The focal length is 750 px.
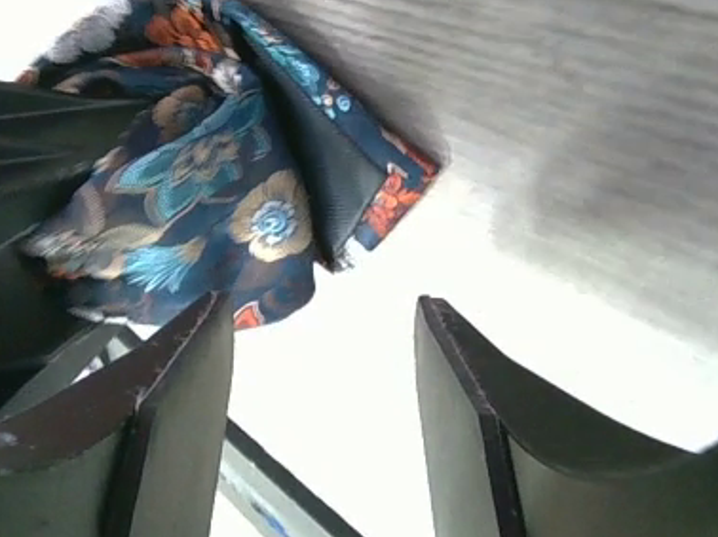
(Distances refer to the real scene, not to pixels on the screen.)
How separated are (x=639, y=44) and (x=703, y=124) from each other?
0.015m

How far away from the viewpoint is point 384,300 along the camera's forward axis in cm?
20.9

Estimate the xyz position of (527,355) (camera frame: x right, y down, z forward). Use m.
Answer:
(0.039, 0.020, 0.176)

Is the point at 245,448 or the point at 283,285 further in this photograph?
the point at 245,448

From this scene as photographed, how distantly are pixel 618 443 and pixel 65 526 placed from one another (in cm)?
5.2

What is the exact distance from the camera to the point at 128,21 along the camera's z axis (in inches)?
7.56

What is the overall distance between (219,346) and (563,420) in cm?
6.6

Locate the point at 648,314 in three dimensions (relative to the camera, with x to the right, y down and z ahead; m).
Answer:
(0.054, 0.008, 0.140)

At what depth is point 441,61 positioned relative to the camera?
13.9cm

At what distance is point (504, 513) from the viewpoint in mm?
75

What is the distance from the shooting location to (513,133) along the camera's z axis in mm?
137

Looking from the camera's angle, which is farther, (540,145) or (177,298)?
(177,298)

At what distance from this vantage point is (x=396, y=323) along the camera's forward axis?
0.699ft

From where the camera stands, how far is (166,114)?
0.583 feet

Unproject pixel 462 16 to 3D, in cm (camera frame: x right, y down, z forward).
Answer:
(1.8, -4.5, 12.9)

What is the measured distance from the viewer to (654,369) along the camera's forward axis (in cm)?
14.8

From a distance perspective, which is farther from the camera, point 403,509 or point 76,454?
point 403,509

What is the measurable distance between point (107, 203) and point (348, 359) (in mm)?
110

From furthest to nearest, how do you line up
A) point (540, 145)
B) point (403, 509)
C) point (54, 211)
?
point (403, 509) → point (54, 211) → point (540, 145)

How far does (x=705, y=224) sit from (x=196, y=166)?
0.345 feet

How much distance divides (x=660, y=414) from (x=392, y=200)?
7.1cm

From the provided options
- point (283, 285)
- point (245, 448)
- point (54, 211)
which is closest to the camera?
point (54, 211)

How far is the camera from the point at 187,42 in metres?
0.186
